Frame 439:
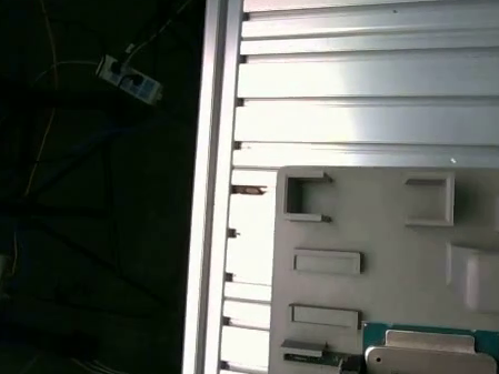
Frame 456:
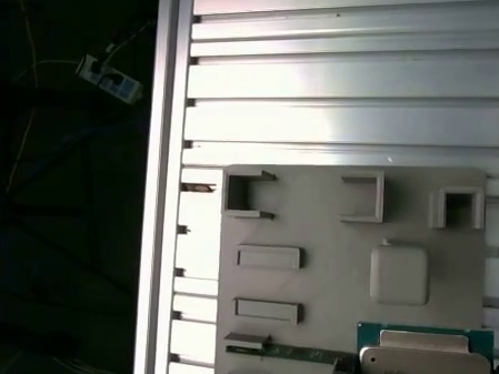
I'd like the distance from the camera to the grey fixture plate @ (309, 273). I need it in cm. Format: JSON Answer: {"value_cm": 35.8}
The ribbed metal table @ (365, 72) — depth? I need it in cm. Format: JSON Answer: {"value_cm": 36.8}
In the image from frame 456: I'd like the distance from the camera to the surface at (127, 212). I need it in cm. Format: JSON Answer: {"value_cm": 128.8}
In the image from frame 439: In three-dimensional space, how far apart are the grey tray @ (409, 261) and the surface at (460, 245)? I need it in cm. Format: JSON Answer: {"value_cm": 4.0}
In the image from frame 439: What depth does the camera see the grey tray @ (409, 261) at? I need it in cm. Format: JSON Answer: {"value_cm": 33.4}
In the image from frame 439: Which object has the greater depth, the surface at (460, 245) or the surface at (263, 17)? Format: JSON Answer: {"value": "surface at (263, 17)"}
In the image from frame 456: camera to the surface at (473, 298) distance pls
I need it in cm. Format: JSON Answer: {"value_cm": 32.0}
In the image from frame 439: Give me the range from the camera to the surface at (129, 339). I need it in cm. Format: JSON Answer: {"value_cm": 125.8}
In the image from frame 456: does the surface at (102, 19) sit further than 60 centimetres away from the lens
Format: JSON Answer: {"value": true}
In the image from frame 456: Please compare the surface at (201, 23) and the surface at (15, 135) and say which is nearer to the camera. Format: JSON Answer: {"value": "surface at (201, 23)"}
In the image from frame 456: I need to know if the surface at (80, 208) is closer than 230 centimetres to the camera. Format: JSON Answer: {"value": true}
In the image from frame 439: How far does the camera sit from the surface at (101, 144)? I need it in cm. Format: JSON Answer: {"value_cm": 134.7}
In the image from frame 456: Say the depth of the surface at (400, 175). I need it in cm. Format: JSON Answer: {"value_cm": 34.7}
